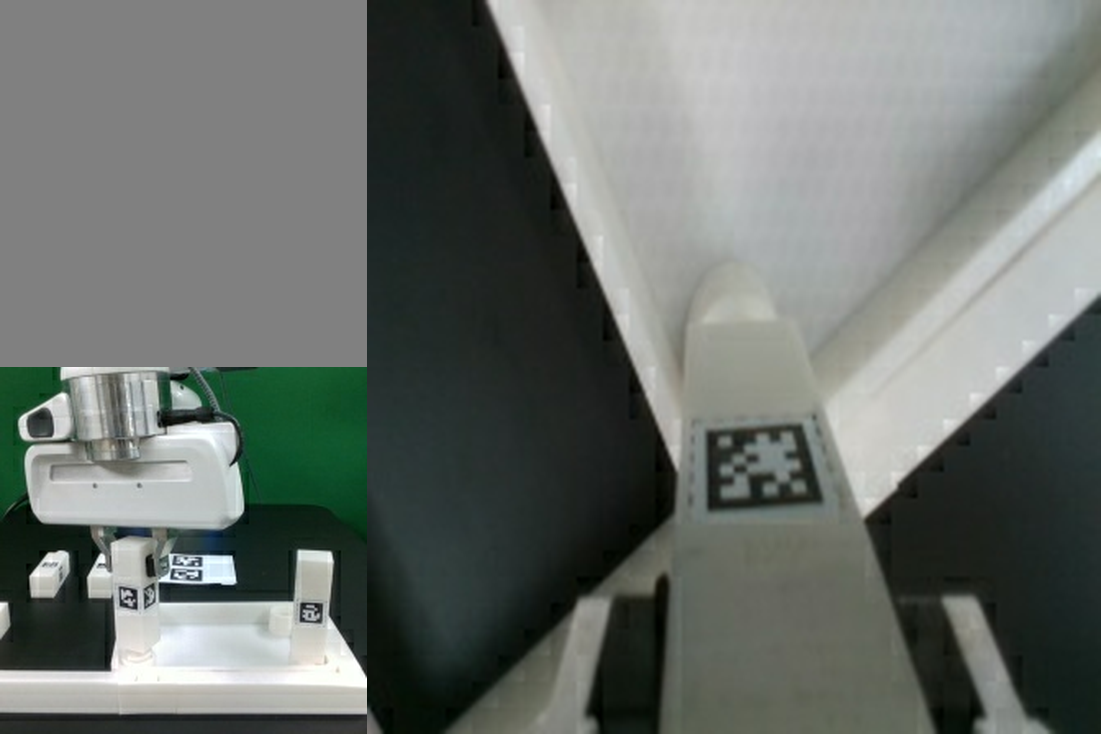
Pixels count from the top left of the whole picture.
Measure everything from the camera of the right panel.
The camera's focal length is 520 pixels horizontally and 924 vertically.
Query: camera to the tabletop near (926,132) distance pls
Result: ~7.0 inches
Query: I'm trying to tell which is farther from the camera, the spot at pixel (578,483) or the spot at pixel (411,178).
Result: the spot at pixel (578,483)
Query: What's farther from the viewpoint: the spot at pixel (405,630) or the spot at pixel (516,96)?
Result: the spot at pixel (405,630)
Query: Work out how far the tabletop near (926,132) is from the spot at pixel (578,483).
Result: ~5.6 inches
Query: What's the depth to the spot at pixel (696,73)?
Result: ~6.6 inches
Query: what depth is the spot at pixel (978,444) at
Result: ~8.2 inches
